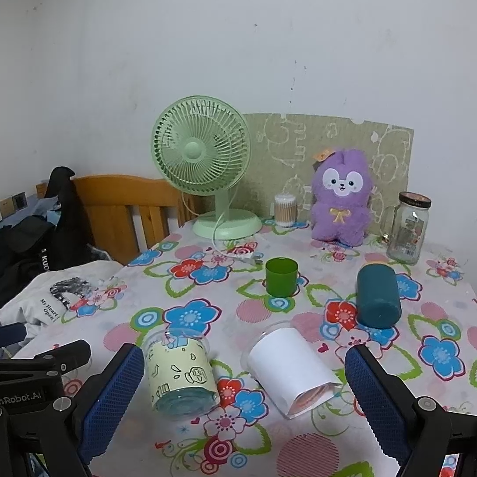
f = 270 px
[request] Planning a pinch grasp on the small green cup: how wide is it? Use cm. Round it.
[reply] ~5 centimetres.
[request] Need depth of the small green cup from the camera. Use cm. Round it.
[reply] ~44 centimetres.
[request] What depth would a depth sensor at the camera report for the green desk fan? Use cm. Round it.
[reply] ~47 centimetres.
